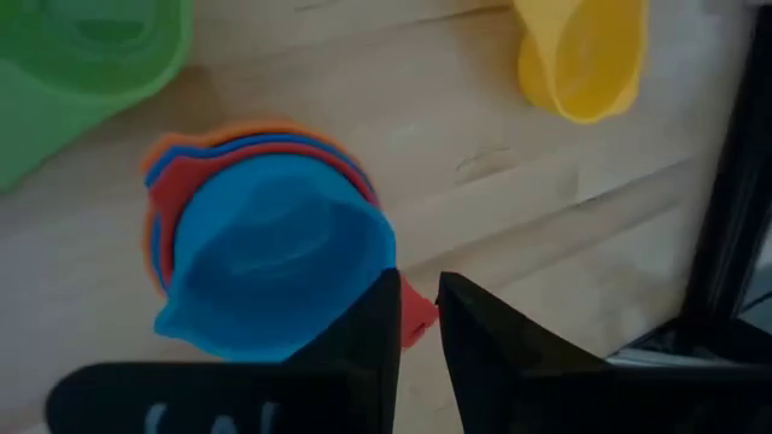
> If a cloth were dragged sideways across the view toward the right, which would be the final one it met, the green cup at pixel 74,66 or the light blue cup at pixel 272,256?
the light blue cup
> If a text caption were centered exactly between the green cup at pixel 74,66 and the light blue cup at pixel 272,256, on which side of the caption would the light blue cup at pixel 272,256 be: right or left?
right
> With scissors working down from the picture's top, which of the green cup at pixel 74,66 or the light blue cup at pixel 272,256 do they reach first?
the green cup
